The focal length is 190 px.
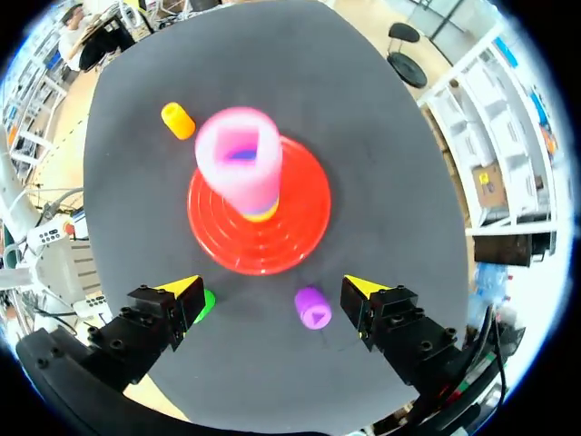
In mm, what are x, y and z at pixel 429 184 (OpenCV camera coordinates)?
(245, -45, 240)

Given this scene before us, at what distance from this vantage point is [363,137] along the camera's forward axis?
0.244 meters

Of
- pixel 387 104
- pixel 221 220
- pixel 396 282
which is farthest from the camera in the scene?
pixel 387 104

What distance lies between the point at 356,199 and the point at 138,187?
0.311m

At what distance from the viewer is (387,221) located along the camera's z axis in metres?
0.234

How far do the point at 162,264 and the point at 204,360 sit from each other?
0.514ft

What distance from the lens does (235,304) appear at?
0.218 meters

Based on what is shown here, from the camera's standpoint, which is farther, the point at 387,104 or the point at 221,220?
the point at 387,104

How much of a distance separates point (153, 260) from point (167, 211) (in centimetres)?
7.3

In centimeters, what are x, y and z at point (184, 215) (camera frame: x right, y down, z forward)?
(-12.3, 0.5, 22.8)

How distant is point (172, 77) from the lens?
24.9 centimetres

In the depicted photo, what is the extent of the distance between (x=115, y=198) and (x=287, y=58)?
0.373 meters

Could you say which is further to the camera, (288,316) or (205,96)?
(205,96)

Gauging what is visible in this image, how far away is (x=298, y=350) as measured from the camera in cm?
21.3

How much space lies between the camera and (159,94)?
245 mm

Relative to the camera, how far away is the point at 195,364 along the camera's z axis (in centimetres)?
20.4

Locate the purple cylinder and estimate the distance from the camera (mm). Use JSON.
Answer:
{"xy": [314, 308], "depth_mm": 175}

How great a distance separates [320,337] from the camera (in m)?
0.216
